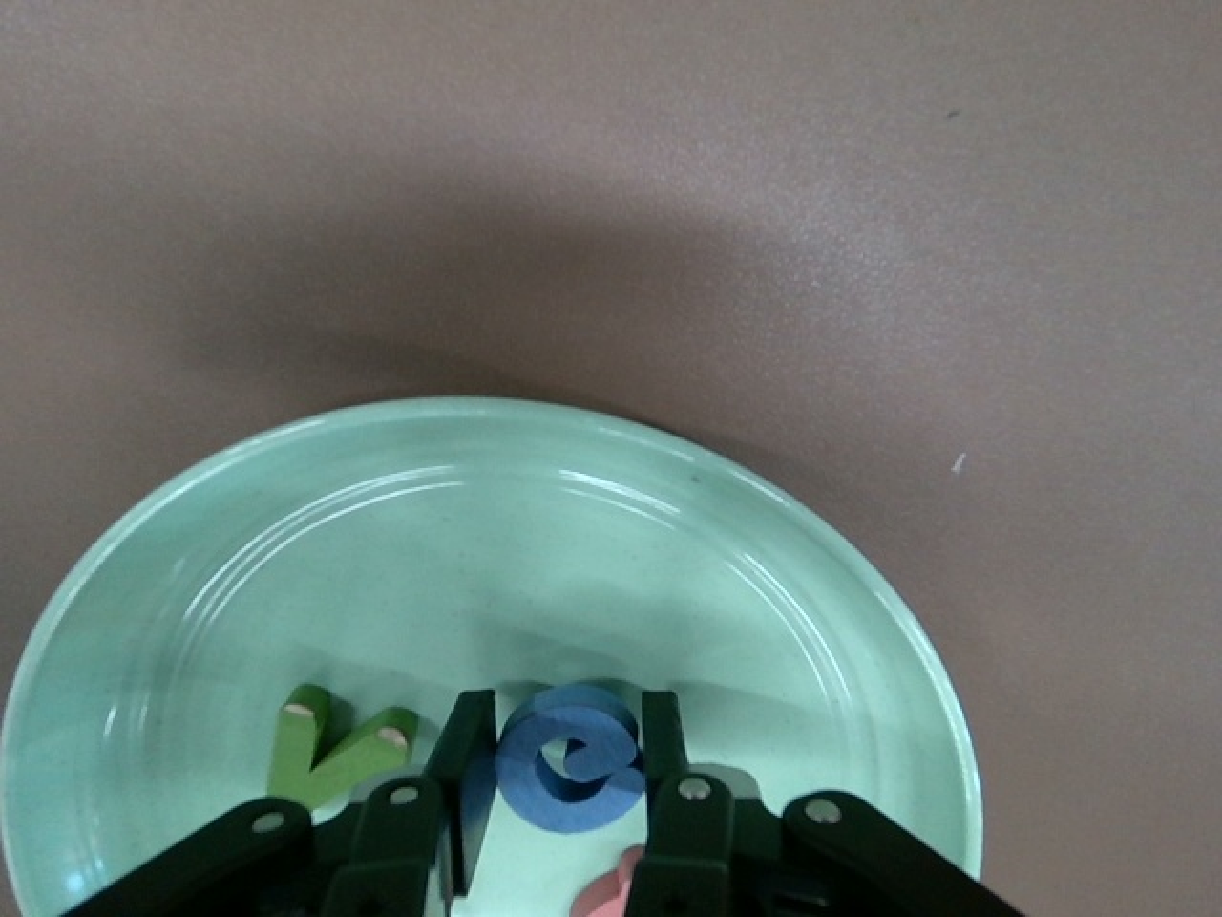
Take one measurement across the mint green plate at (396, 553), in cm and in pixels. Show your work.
Real size ≈ 17.5 cm
Opposite edges: (20, 667), (916, 625)
Size in the image = √((916 - 20)² + (667 - 625)²) = 897 px
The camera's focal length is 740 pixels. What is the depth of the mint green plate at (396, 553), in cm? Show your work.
Depth = focal length · real size / size in the image = 740 · 17.5 / 897 = 14.4 cm
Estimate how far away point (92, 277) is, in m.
0.148
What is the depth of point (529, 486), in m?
0.151
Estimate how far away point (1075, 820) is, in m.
0.176
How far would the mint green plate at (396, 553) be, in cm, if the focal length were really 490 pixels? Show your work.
Depth = focal length · real size / size in the image = 490 · 17.5 / 897 = 9.6 cm
